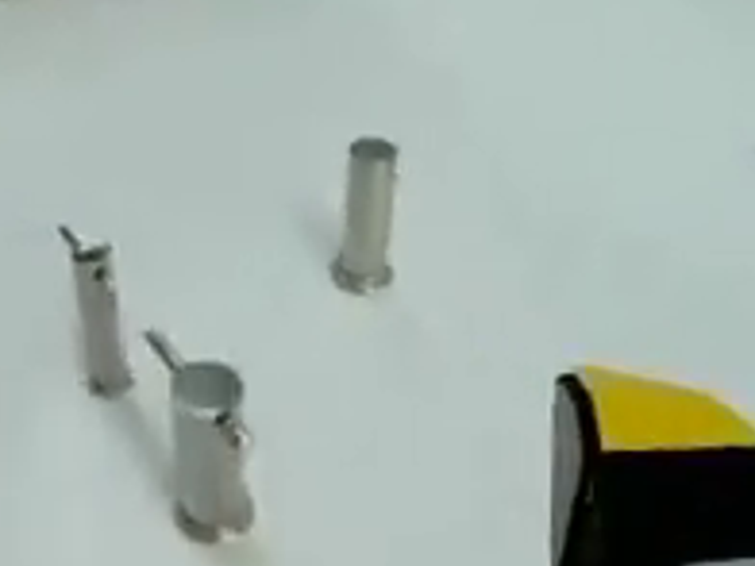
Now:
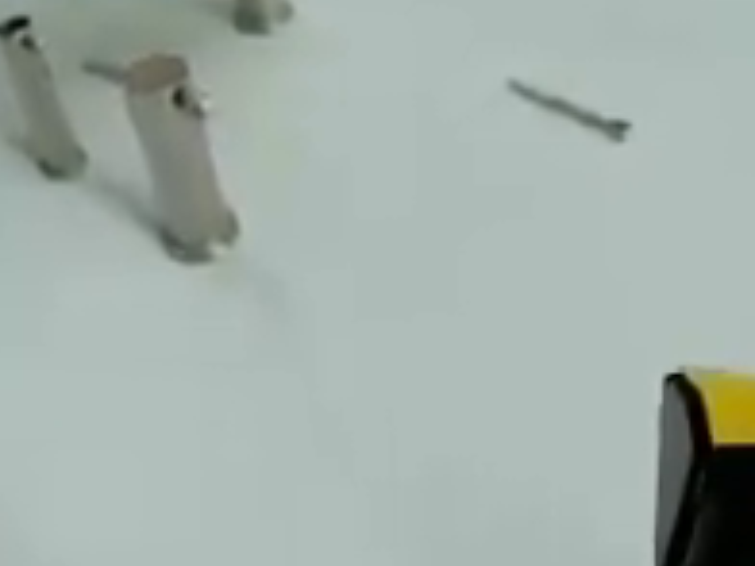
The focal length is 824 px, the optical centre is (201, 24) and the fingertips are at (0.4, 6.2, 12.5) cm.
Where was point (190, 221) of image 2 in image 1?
[207, 506]
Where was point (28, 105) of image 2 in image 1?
[88, 328]
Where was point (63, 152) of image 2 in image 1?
[112, 373]
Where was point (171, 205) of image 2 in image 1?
[190, 489]
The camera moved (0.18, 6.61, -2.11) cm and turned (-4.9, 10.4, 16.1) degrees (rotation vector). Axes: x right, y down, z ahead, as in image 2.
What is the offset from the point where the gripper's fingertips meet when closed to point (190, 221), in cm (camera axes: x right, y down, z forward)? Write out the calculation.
Same point in image 1: (207, 506)
Lens distortion: too large to triangulate
Depth ~ 24.9 cm
Right of the camera ~ -0.3 cm
Down from the camera ~ 6.1 cm
From the fingertips = (right, down, depth) - fingertips = (-0.3, 6.1, 24.9) - (0.4, 6.2, 12.5) = (-0.7, -0.1, 12.4) cm
Is that point where the fingertips would close? no
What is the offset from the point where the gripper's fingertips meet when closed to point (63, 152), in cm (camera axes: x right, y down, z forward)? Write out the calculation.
Same point in image 1: (112, 373)
Lens distortion: too large to triangulate
Depth ~ 30.2 cm
Right of the camera = (x - centre x) * depth / focal length = (63 - 201) * 30.2 / 824 = -5.1 cm
Down from the camera = (y - centre y) * depth / focal length = (152 - 24) * 30.2 / 824 = 4.7 cm
From the fingertips = (right, down, depth) - fingertips = (-5.1, 4.7, 30.2) - (0.4, 6.2, 12.5) = (-5.5, -1.5, 17.7) cm
Is that point where the fingertips would close? no
